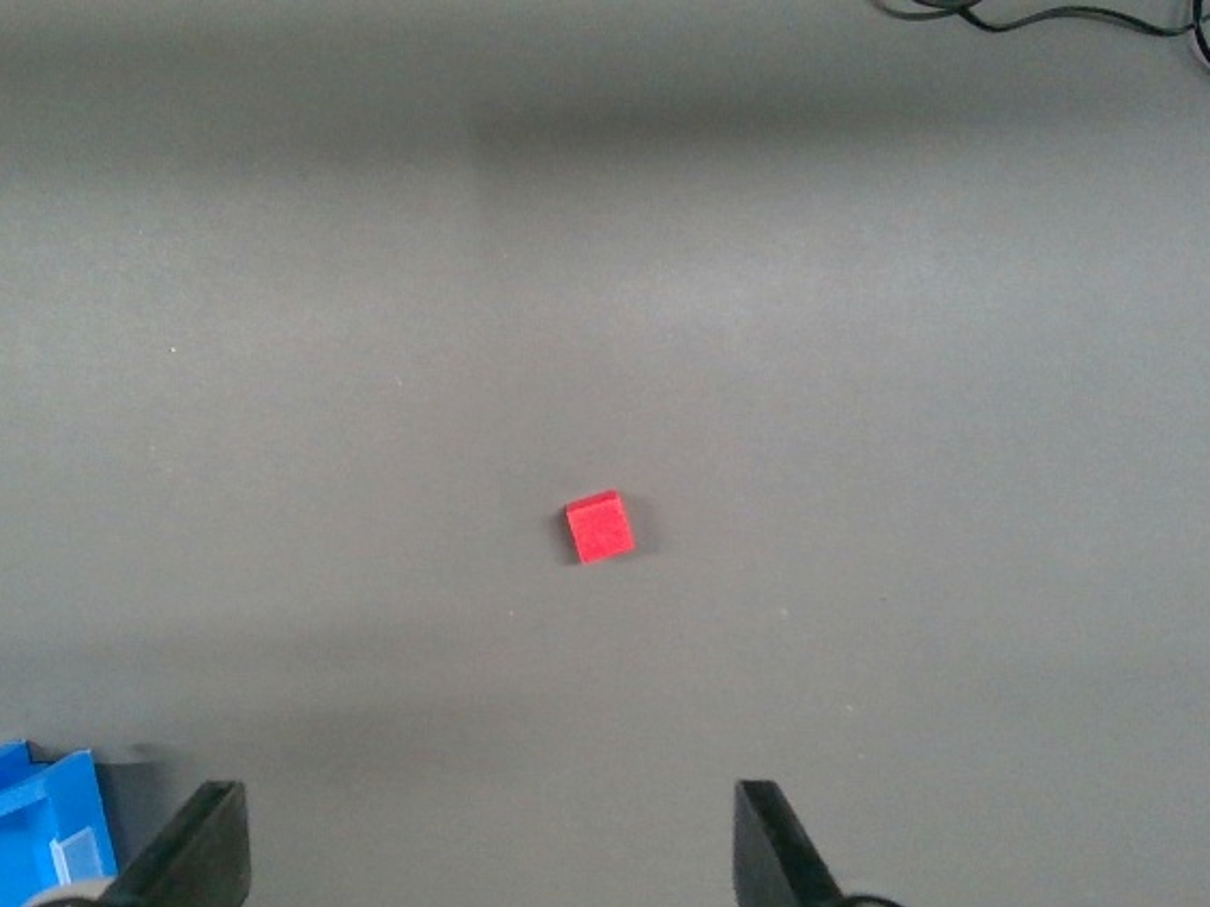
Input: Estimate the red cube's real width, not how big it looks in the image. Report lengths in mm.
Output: Around 37 mm.
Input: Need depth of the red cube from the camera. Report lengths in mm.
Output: Around 552 mm.
